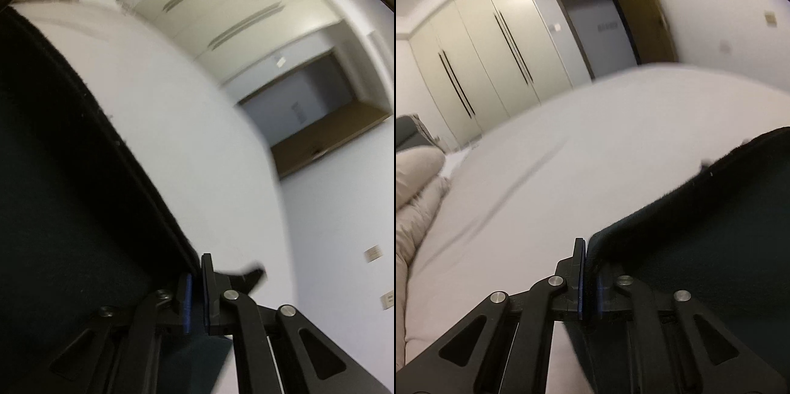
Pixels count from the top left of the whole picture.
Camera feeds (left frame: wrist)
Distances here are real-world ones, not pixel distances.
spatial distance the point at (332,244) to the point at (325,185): 0.75 m
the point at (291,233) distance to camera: 1.51 m
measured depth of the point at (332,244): 1.13 m
